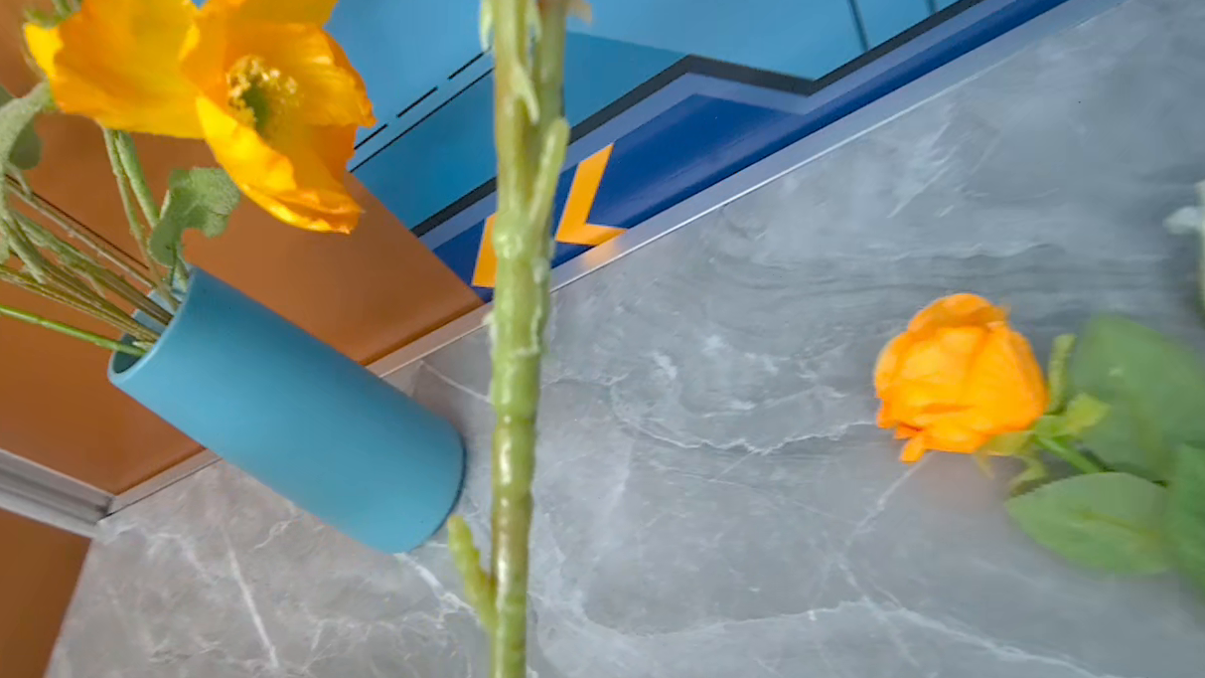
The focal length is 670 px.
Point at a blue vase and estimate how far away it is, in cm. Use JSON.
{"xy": [244, 383], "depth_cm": 35.6}
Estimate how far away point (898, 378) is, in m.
0.28
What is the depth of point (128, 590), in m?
0.69
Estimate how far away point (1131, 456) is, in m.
0.25
